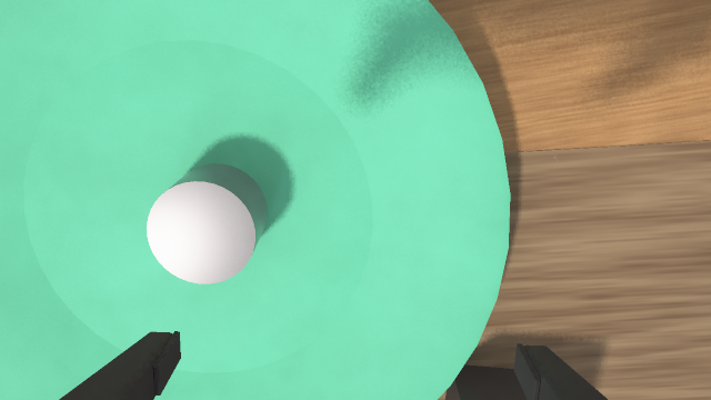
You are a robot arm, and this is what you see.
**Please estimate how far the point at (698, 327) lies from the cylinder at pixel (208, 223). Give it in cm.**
23.1 cm

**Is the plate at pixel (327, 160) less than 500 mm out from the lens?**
Yes

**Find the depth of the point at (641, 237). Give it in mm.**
267 mm

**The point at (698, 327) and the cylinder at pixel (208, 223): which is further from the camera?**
The point at (698, 327)

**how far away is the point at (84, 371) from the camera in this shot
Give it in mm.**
279 mm

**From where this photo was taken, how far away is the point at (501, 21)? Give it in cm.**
24.2 cm

